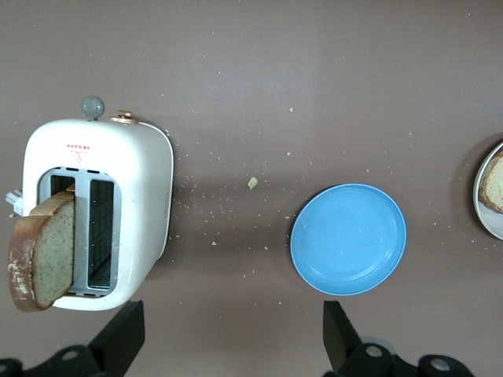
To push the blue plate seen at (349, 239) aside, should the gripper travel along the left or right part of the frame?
right
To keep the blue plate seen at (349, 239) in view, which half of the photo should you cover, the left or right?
left
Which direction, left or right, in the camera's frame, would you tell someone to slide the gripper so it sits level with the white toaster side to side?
left
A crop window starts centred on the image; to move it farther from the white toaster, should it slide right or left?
right
